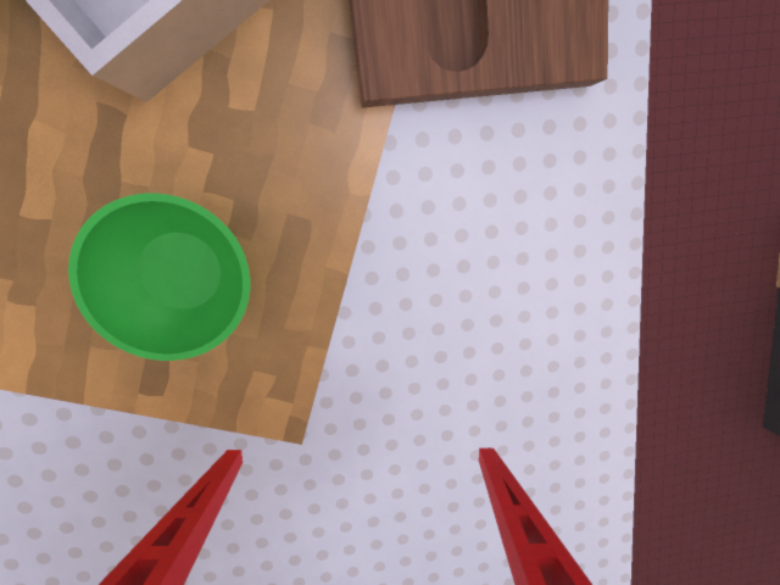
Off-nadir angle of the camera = 15 degrees
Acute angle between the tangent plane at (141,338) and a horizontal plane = 64 degrees
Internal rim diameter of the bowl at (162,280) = 8 cm
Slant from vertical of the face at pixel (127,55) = 1 degree
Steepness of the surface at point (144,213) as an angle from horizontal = 57 degrees
